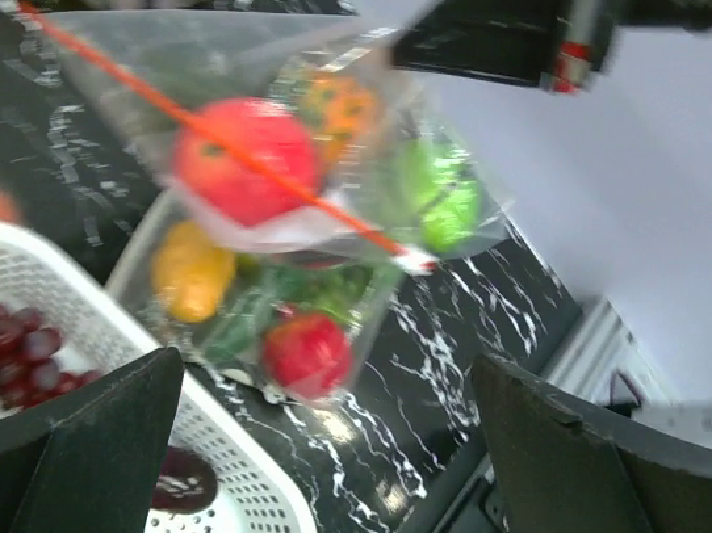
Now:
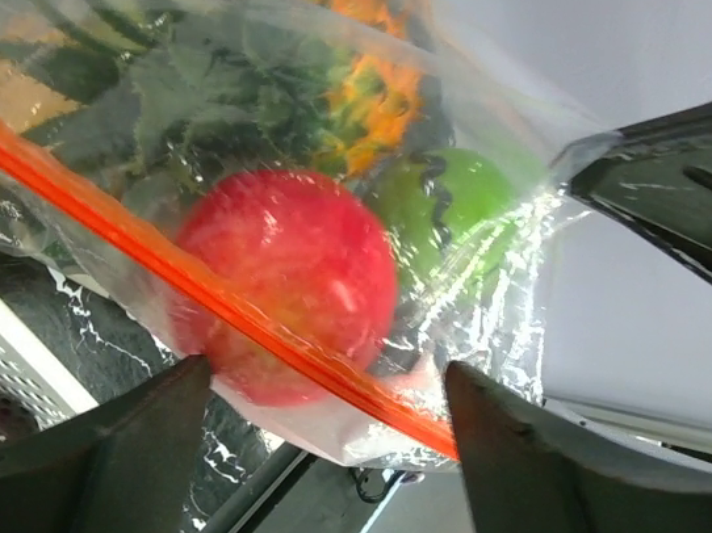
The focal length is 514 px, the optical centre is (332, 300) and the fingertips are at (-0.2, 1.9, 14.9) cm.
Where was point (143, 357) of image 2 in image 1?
[285, 431]
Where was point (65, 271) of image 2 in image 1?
[221, 371]
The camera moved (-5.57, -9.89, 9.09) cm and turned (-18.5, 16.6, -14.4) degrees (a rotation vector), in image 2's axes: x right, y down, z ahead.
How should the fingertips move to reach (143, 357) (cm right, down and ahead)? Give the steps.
Match in image 1: (285, 431)
Lens distortion: small
Corrected for the turn = (285, 431) rotated by (18.5, -16.6, 14.4) degrees = (117, 230)
Shift in y = 230 − 357 = -127 px
Pixels from centre = 230 − 300 = -70 px
Depth = (focal length × move down − pixels from centre × move ahead) / shift = (514 × (-9.89) − (-70) × 9.09) / (-127) = (-5083.46 − (-636.3)) / (-127) = -4447.16 / (-127) = 35.0 cm
Right of the camera = (x − centre x) × depth / focal length = (143 − 332) × 35.0 / 514 = -12.9 cm
Down from the camera = (y − centre y) × depth / focal length = (357 − 300) × 35.0 / 514 = 3.9 cm
From the fingertips = (right, down, depth) − fingertips = (-12.9, 3.9, 35.0) − (-0.2, 1.9, 14.9) = (-12.7, 2.0, 20.1) cm
Between the fingers? no
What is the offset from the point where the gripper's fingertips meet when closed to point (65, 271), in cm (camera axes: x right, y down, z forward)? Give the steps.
Match in image 1: (221, 371)
Lens distortion: small
Corrected for the turn = (221, 371) rotated by (18.5, -16.6, 14.4) degrees = (52, 147)
Shift in y = 147 − 271 = -124 px
Pixels from centre = 147 − 300 = -153 px
Depth = (focal length × move down − pixels from centre × move ahead) / shift = (514 × (-9.89) − (-153) × 9.09) / (-124) = (-5083.46 − (-1390.77)) / (-124) = -3692.69 / (-124) = 29.8 cm
Right of the camera ≈ -15.7 cm
Down from the camera ≈ -1.7 cm
From the fingertips = (right, down, depth) − fingertips = (-15.7, -1.7, 29.8) − (-0.2, 1.9, 14.9) = (-15.5, -3.6, 14.9) cm
Between the fingers? no
